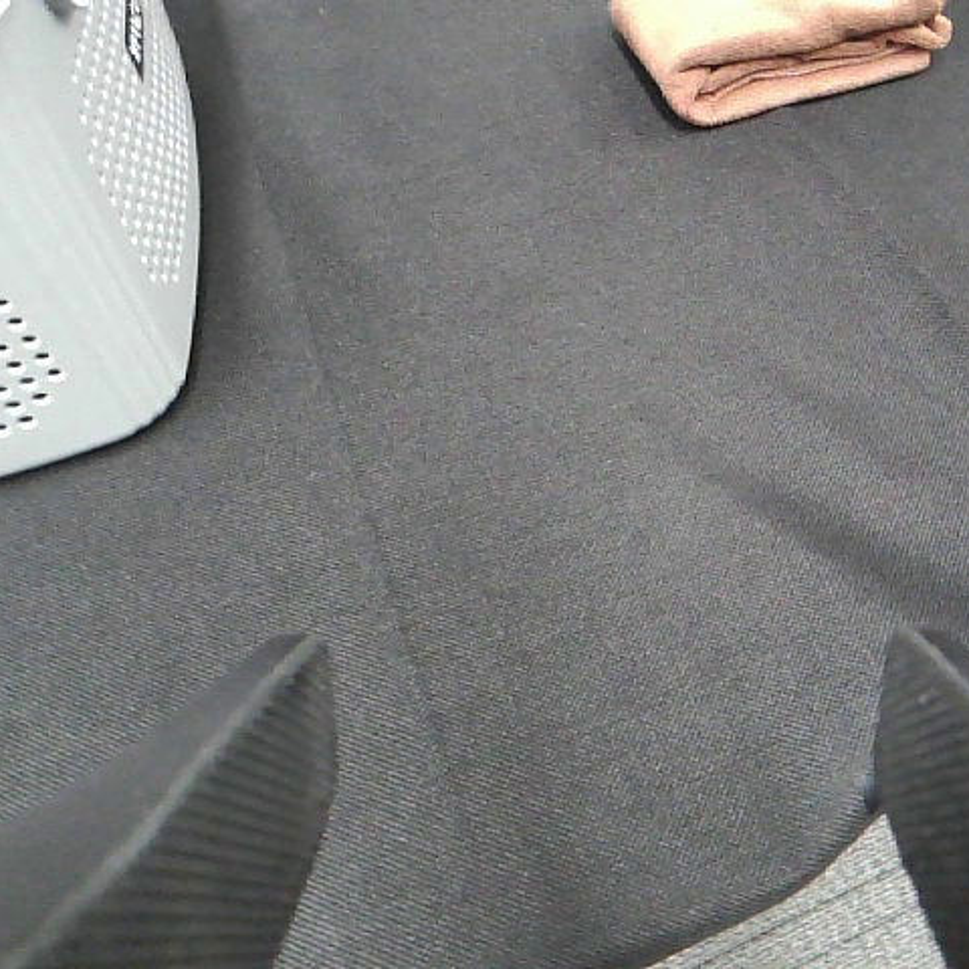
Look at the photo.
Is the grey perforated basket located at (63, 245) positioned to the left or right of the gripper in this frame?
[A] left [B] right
A

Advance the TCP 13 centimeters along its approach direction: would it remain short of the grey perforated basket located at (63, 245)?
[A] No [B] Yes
B

